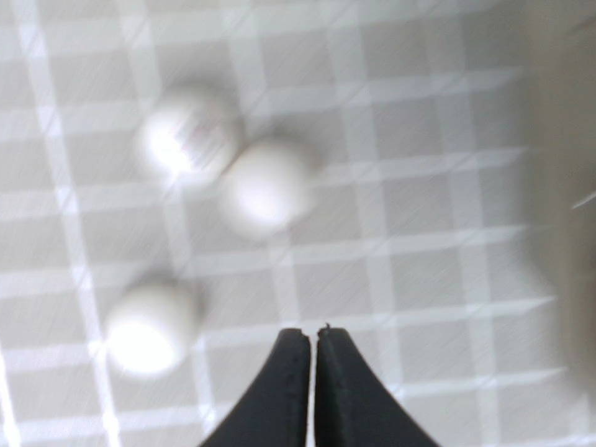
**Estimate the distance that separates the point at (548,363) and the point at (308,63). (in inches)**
7.5 in

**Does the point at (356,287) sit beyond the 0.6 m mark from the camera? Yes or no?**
No

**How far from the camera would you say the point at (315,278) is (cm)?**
26.9 cm

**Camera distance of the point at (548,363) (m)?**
0.281 m

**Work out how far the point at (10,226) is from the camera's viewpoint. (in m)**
0.256 m

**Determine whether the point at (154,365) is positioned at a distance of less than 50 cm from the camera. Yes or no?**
Yes

